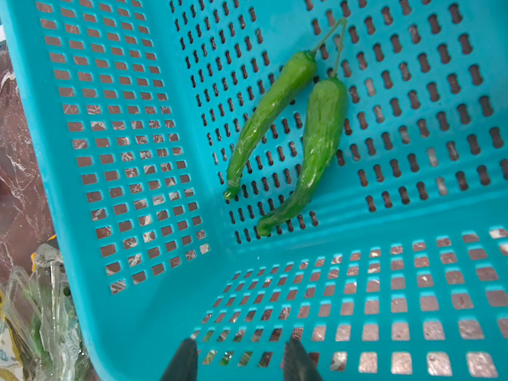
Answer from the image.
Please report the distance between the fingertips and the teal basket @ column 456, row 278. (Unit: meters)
Approximately 0.099 m.
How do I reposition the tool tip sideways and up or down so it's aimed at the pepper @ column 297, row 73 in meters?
I'd say 0.034 m right and 0.070 m up.
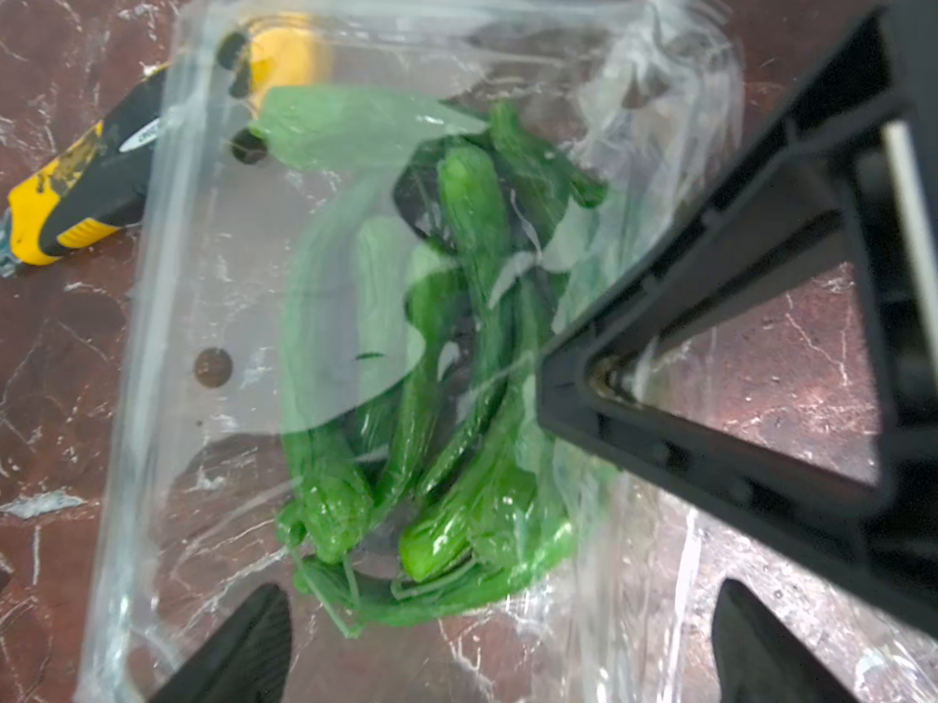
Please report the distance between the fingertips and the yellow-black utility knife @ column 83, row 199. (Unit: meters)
Approximately 0.187 m.
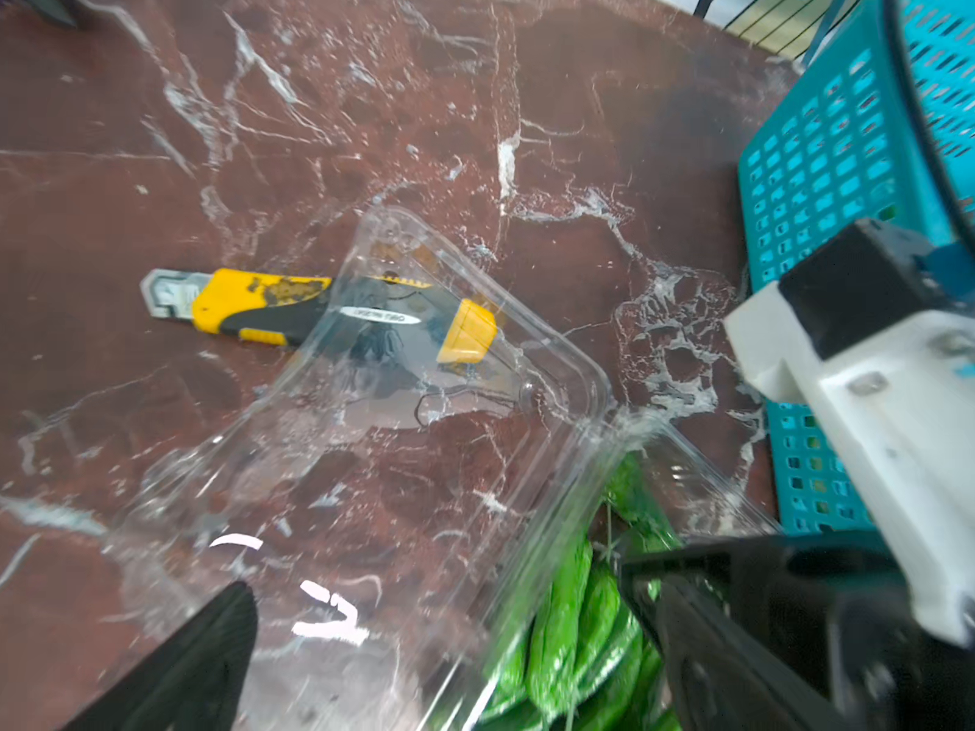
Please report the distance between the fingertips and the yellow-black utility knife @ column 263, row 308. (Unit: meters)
Approximately 0.139 m.
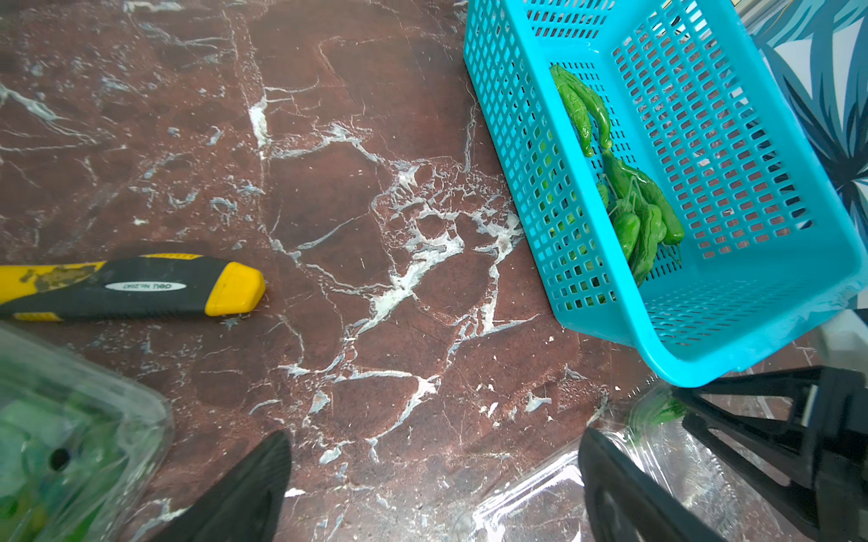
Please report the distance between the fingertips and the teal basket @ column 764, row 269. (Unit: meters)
Approximately 0.363 m.
